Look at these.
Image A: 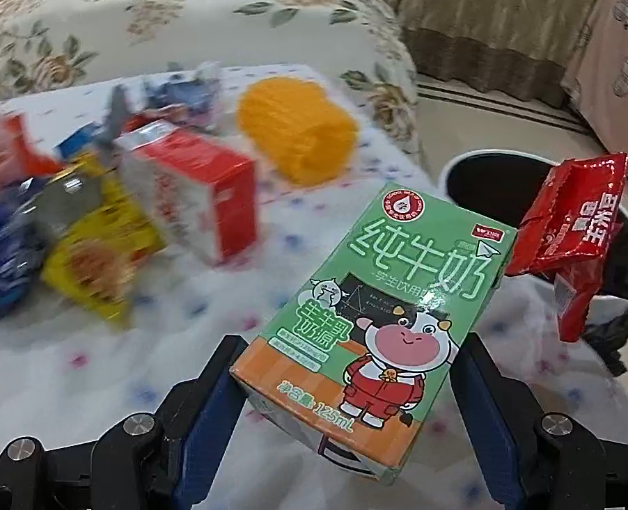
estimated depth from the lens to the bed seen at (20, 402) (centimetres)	14
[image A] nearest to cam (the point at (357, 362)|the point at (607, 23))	point at (357, 362)
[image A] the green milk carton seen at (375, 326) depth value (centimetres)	10
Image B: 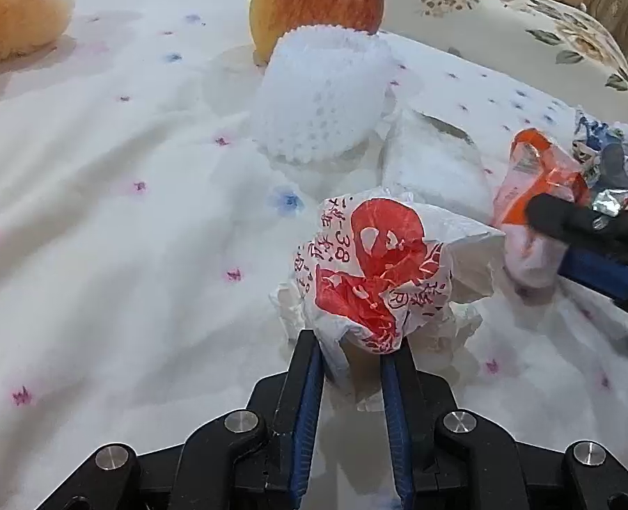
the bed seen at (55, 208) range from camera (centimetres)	16
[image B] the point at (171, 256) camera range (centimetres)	16
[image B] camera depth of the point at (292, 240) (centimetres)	18
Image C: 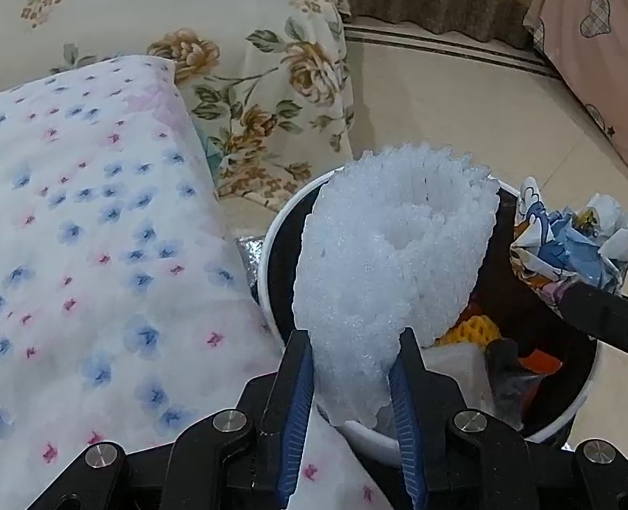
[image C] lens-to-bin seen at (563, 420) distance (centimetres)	17
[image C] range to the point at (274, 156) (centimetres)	86
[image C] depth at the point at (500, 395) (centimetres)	21
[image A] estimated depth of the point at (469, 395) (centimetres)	9
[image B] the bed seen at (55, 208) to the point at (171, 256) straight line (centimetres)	6
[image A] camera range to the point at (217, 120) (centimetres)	31
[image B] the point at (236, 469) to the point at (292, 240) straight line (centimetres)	12
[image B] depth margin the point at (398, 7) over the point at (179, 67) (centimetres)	63
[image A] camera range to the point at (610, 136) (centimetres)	148
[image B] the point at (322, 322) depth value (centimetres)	11
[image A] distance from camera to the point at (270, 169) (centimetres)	28
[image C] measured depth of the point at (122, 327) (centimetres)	17
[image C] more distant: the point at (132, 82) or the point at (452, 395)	point at (132, 82)
